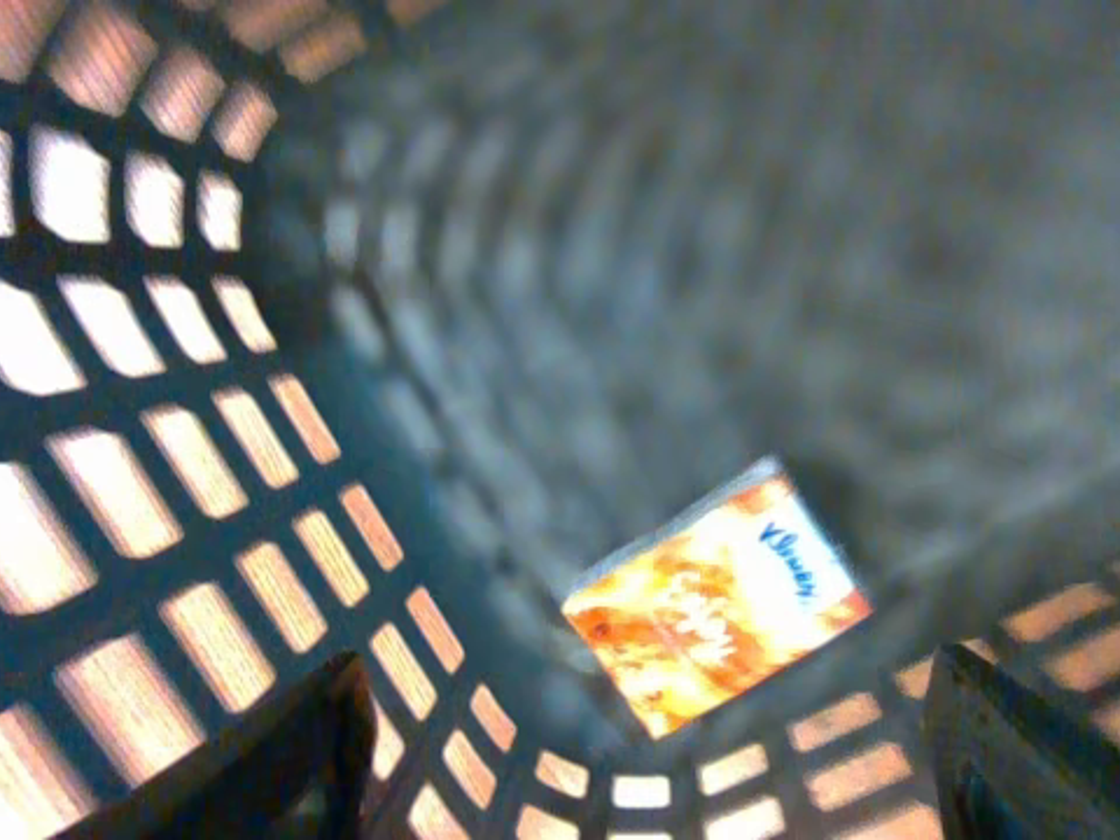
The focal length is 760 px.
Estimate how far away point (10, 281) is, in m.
0.144
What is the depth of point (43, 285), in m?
0.149
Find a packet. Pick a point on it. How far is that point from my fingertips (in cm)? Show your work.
Where the fingertips would meet: at (647, 690), depth ≈ 9.5 cm
Packet: at (712, 603), depth ≈ 22.0 cm
Ahead = object depth − fingertip depth = 22.0 − 9.5 = 12.5 cm
Right of the fingertips ≈ 1.8 cm
Down from the fingertips ≈ 1.9 cm
Distance = √(ahead² + right² + down²) = √(12.5² + 1.8² + 1.9²) = 12.8 cm
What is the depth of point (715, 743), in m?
0.241
